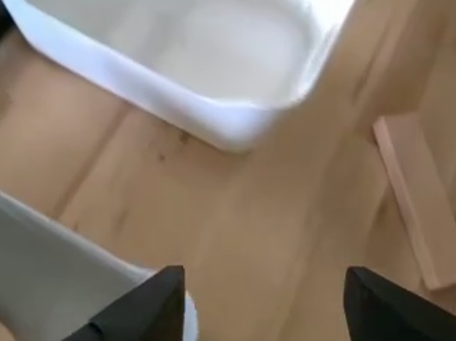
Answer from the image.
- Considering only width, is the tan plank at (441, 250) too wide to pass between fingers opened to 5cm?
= no
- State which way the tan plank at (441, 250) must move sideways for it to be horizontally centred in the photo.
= left
